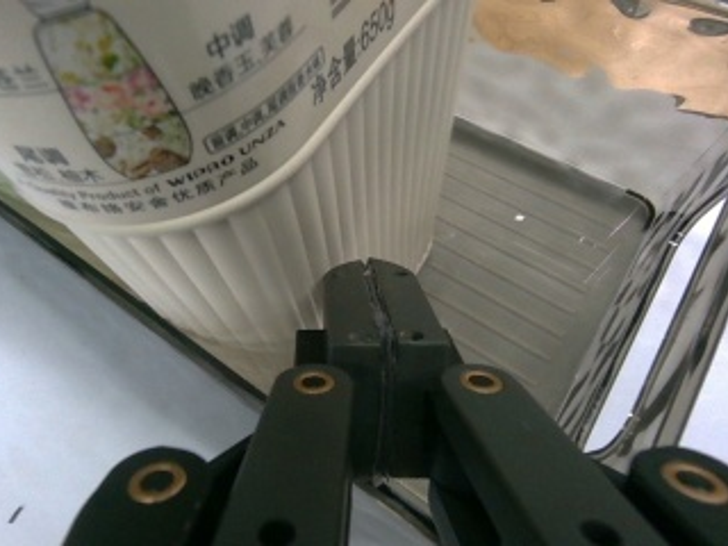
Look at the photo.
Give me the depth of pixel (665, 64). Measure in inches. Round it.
6 inches
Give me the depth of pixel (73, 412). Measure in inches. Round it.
7 inches
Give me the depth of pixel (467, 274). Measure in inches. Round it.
7 inches
